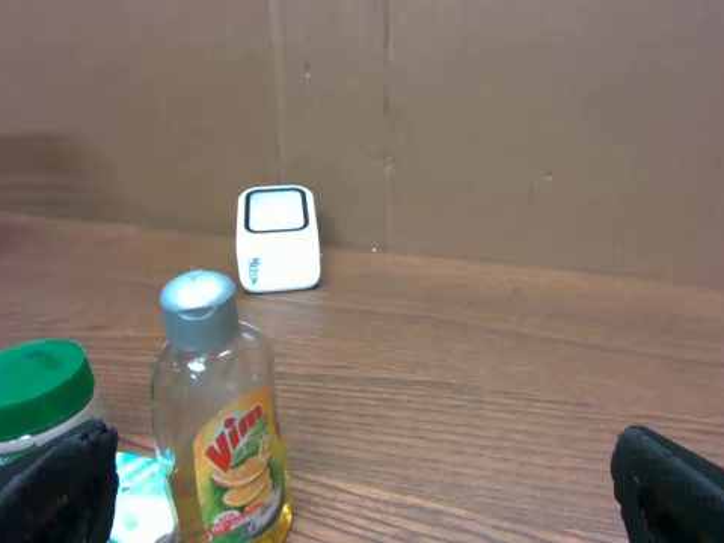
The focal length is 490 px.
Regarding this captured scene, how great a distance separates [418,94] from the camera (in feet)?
1.84

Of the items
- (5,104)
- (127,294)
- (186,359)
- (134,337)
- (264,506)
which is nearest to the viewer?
(186,359)

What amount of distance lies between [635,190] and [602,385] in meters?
0.25

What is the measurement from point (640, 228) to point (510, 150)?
174 mm

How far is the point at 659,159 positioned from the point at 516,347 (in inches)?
10.54

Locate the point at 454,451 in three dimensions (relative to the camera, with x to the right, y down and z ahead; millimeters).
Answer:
(65, 126, 339)

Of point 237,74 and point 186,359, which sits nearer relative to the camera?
point 186,359

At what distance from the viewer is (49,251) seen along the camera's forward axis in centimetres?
67.5

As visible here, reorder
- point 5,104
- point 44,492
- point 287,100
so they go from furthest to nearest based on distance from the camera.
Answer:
1. point 5,104
2. point 287,100
3. point 44,492

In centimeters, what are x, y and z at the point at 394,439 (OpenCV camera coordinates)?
(2.4, 12.1, 35.1)

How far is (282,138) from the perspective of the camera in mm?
637

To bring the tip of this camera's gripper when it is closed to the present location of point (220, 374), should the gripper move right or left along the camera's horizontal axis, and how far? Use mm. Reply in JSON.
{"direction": "left", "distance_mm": 66}

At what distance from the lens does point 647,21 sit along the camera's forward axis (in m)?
0.47

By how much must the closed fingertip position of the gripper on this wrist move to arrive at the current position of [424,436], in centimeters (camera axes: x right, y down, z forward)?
(4.2, 8.5, 25.8)

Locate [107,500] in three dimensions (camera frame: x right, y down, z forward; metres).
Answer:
(-0.048, 0.043, 0.093)

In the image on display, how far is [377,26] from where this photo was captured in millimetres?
544

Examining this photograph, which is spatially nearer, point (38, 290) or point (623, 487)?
point (623, 487)

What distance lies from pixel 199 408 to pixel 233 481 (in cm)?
4.6

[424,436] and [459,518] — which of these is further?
[424,436]

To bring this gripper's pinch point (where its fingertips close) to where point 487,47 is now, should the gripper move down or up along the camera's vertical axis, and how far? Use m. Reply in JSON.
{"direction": "up", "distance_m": 0.275}

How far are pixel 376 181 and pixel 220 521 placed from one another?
0.46m

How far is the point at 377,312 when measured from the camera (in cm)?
51.5

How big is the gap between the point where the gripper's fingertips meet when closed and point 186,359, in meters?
0.15

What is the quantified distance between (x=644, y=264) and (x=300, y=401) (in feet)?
1.43

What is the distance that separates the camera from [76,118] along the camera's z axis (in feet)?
2.38

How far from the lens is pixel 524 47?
50.8 centimetres

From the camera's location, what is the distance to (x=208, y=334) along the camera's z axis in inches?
8.38
